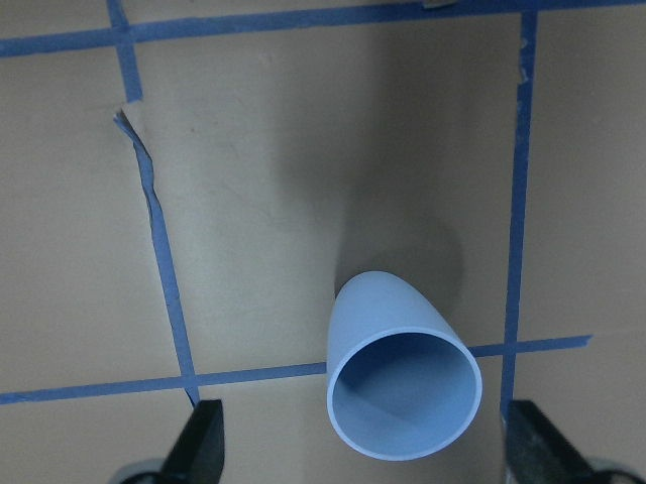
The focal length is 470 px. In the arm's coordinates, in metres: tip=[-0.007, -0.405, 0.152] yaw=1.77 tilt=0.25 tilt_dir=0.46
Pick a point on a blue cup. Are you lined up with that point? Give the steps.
Blue cup: pixel (405, 380)
Going straight down, the gripper lands at: (328, 247)
Error right in the picture ≈ 0.040 m
Error up in the picture ≈ -0.059 m
Picture right, in the arm's axes = (cos(yaw), sin(yaw)) = (cos(1.77), sin(1.77)) = (-0.198, 0.980)
Picture up, in the arm's axes = (-sin(yaw), cos(yaw)) = (-0.980, -0.198)
Move = error right · picture right + error up · picture up = 0.040 · (-0.198, 0.980) + (-0.059) · (-0.980, -0.198) = (0.050, 0.051) m
Goal = tip + move = (-0.007, -0.405) + (0.050, 0.051) = (0.043, -0.354) m
Distance to move = √(0.050² + 0.051²) = 0.071 m
Lined up (within 0.02 m)? 0.071 ≥ 0.02, so no
